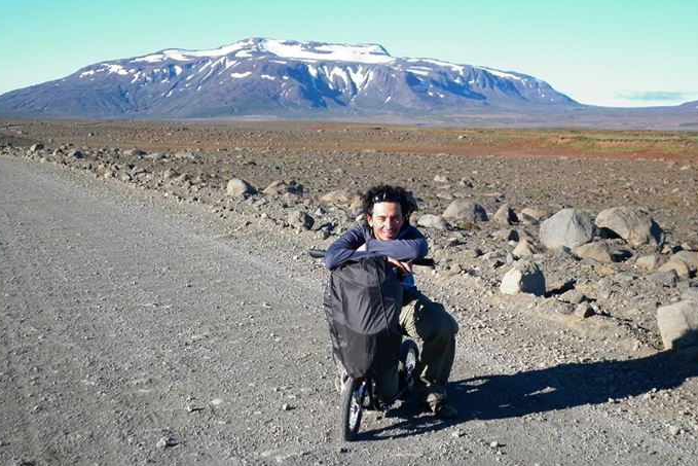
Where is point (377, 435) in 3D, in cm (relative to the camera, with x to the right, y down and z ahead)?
(18, 125, 501)

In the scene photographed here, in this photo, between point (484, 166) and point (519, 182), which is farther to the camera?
point (484, 166)

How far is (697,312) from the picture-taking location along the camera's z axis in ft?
21.2

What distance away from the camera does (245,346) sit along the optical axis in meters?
6.80

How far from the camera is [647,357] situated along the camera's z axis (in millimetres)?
6432

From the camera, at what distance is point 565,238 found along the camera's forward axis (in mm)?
12543

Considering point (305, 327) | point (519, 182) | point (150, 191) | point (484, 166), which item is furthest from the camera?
point (484, 166)

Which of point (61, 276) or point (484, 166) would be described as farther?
point (484, 166)

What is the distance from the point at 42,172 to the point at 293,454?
19868 millimetres

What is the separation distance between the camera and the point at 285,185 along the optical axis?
20169 millimetres

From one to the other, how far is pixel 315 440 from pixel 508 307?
354cm

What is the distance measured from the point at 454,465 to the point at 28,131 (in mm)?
66150

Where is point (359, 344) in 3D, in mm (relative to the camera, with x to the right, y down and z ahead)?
(60, 645, 4725)

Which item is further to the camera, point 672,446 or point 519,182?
point 519,182

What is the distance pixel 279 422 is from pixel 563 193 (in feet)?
63.6

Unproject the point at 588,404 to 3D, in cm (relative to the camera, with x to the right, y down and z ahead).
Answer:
(163, 117, 552)

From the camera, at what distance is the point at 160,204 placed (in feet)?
51.4

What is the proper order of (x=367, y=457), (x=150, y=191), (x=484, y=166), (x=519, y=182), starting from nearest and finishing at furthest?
1. (x=367, y=457)
2. (x=150, y=191)
3. (x=519, y=182)
4. (x=484, y=166)

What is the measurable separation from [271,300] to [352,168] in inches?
928

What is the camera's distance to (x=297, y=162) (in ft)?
113

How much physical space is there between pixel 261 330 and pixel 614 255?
644 cm

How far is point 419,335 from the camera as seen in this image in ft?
17.0

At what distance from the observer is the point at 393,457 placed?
15.4 ft
